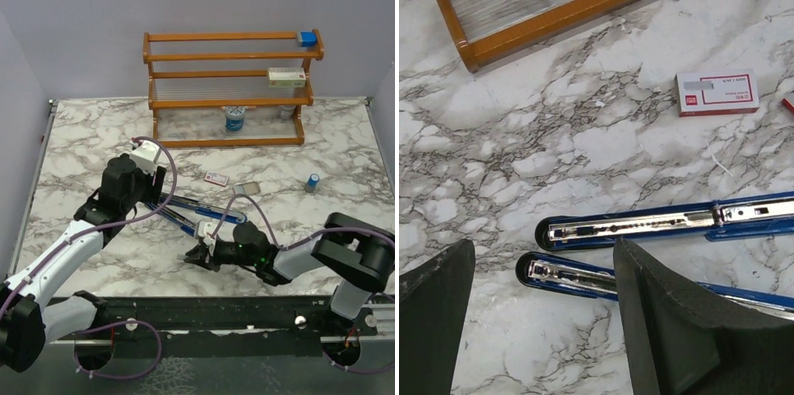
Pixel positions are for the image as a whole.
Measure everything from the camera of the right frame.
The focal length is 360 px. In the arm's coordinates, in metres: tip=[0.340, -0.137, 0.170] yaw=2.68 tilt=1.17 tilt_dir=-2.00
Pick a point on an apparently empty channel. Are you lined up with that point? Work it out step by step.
Apparently empty channel: pixel (637, 222)
Spot straight below the gripper: (566, 275)
Gap right in the image ≈ 0.056 m
Gap up in the image ≈ 0.039 m
Image right, in the arm's axes = (cos(yaw), sin(yaw)) = (cos(2.68), sin(2.68)) = (-0.895, 0.445)
Image up, in the arm's axes = (-sin(yaw), cos(yaw)) = (-0.445, -0.895)
Move = gap right * image right + gap up * image up = 0.056 * (-0.895, 0.445) + 0.039 * (-0.445, -0.895) = (-0.067, -0.010) m
New position = tip + move = (0.340, -0.137) + (-0.067, -0.010) = (0.273, -0.147) m
Length of the move = sqrt((-0.067)^2 + (-0.010)^2) = 0.068 m
Lined up (within 0.02 m)? 0.068 >= 0.02, so no
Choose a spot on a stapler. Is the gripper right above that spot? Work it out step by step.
Stapler: pixel (720, 216)
Spot straight below the gripper: (566, 275)
Gap right in the image ≈ 0.119 m
Gap up in the image ≈ 0.042 m
Image right, in the arm's axes = (cos(yaw), sin(yaw)) = (cos(2.68), sin(2.68)) = (-0.895, 0.445)
Image up, in the arm's axes = (-sin(yaw), cos(yaw)) = (-0.445, -0.895)
Move = gap right * image right + gap up * image up = 0.119 * (-0.895, 0.445) + 0.042 * (-0.445, -0.895) = (-0.125, 0.015) m
New position = tip + move = (0.340, -0.137) + (-0.125, 0.015) = (0.215, -0.122) m
Length of the move = sqrt((-0.125)^2 + 0.015^2) = 0.126 m
Lined up (within 0.02 m)? 0.126 >= 0.02, so no
